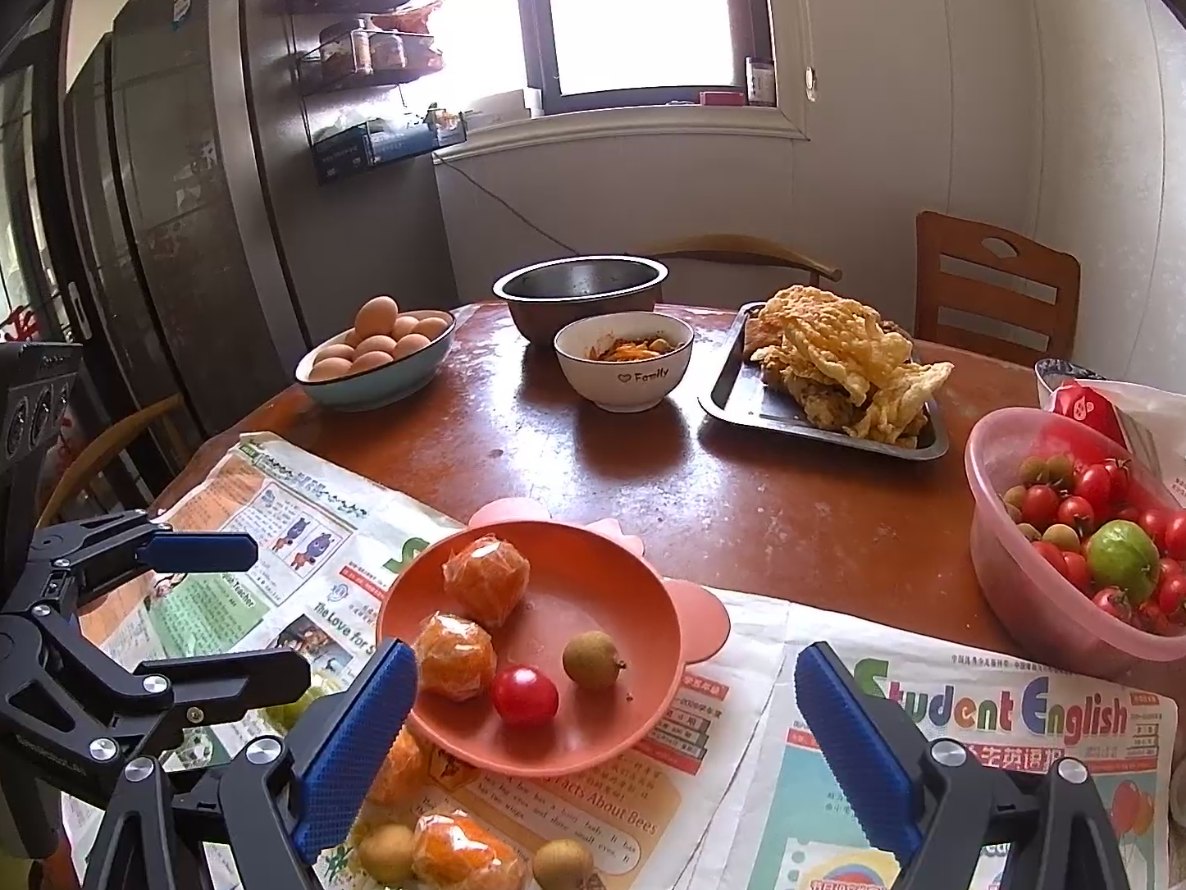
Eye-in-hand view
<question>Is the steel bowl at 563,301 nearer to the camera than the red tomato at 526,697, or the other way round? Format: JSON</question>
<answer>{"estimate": "red tomato"}</answer>
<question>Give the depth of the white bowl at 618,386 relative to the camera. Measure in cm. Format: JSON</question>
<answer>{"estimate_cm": 37.3}</answer>
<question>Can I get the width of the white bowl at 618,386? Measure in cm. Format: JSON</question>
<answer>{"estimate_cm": 10.0}</answer>
